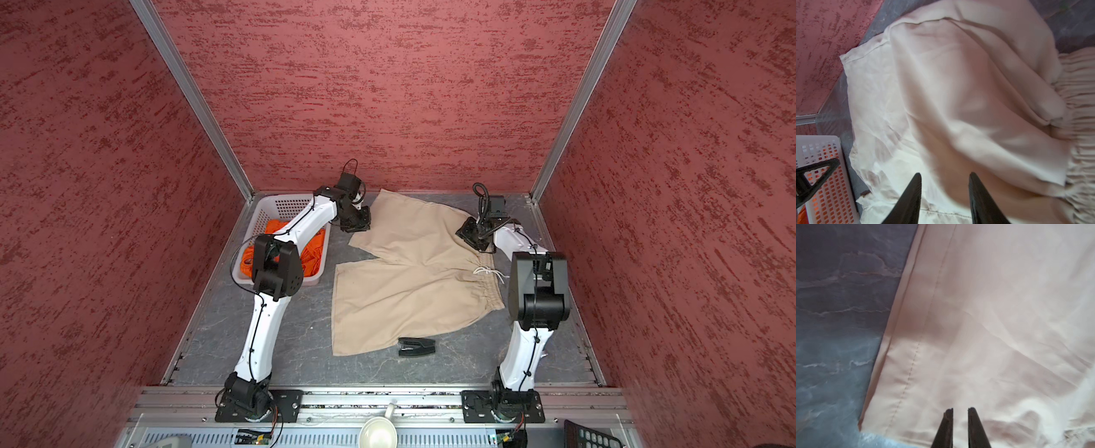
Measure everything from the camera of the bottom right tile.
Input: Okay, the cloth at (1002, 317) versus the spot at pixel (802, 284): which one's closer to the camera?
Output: The closer one is the spot at pixel (802, 284).
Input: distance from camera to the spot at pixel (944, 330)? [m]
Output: Around 0.141 m.
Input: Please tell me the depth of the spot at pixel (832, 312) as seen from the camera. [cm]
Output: Around 12.1 cm.
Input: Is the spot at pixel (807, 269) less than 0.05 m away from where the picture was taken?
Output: nope
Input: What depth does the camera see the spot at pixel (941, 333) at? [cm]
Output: That's 14.1 cm.
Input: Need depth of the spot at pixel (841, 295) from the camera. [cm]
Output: I'd estimate 12.1 cm.
